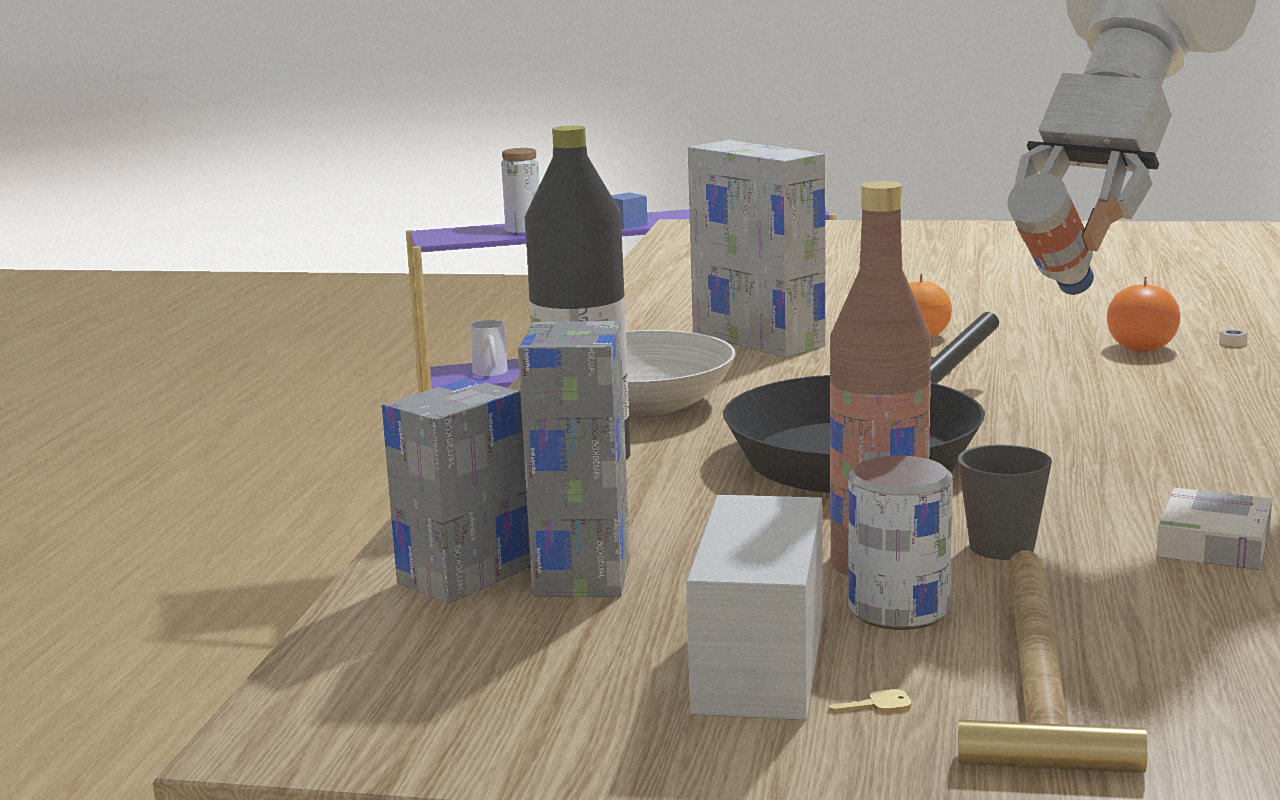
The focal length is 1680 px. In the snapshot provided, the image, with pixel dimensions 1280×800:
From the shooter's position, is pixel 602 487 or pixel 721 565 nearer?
pixel 721 565

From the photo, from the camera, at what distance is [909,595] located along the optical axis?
1199 millimetres

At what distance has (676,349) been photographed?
180.8 centimetres

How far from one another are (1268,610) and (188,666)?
8.017 feet

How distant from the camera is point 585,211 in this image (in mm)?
1491

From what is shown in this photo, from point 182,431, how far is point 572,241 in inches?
133.02

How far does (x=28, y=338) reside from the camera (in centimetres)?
566.9

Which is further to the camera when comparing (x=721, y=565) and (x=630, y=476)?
(x=630, y=476)

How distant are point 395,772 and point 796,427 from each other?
702 mm

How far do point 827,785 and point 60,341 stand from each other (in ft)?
16.597

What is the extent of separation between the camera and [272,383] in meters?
5.055

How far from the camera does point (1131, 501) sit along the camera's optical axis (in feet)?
4.709

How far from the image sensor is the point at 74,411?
485.5 cm

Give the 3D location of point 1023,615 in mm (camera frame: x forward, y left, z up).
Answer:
(1174, -268, -151)

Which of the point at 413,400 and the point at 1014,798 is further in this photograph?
the point at 413,400

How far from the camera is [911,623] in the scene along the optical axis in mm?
1206

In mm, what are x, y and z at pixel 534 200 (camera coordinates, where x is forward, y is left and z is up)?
(1514, 95, 180)
